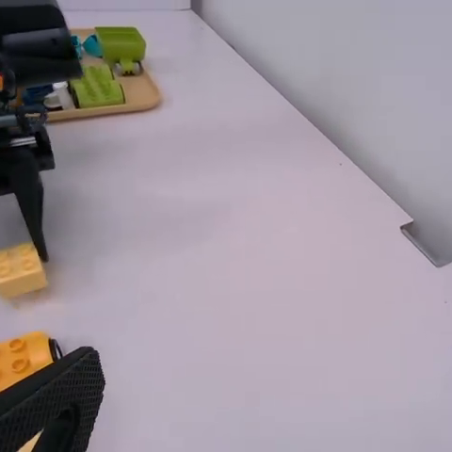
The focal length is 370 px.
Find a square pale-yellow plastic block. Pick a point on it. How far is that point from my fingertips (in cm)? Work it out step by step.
Where the fingertips would meet: at (278, 365), depth ≈ 9.5 cm
Square pale-yellow plastic block: at (16, 267), depth ≈ 27.4 cm
Forward = object depth − fingertip depth = 27.4 − 9.5 = 17.9 cm
Right of the fingertips ≈ -19.5 cm
Down from the fingertips ≈ -0.7 cm
Straight-line distance = √(forward² + right² + down²) = √(17.9² + (-19.5)² + (-0.7)²) = 26.5 cm
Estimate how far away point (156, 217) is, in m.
0.38
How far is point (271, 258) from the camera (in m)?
0.37
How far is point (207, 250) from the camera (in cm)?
36.1
